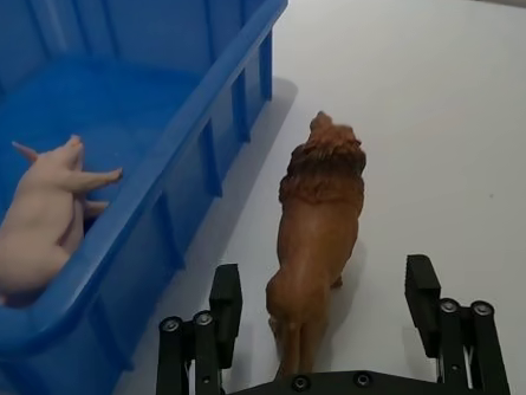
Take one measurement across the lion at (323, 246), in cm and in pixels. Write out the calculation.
Actual span ~ 2.8 cm
Edges: (278, 240), (352, 250)
Span in pixels = sqrt((352 - 278)**2 + (250 - 240)**2) = 75 px
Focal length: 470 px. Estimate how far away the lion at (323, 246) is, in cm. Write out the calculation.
Depth = focal length * actual span / span in pixels = 470 * 2.8 / 75 = 17.5 cm
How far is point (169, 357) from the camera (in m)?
0.134
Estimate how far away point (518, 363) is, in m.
0.190
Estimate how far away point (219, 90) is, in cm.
20.4
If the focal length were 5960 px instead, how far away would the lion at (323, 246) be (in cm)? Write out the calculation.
Depth = focal length * actual span / span in pixels = 5960 * 2.8 / 75 = 222.5 cm
